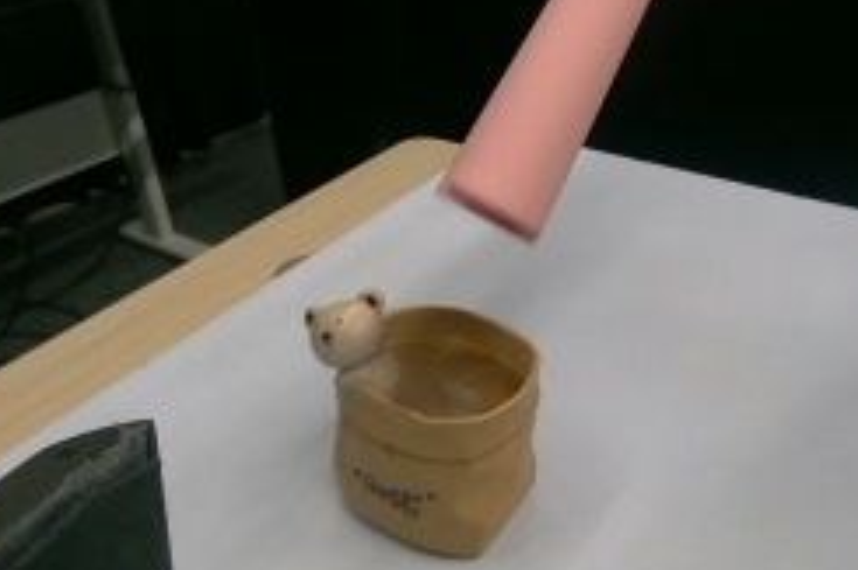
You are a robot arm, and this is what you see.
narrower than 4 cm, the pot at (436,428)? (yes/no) no
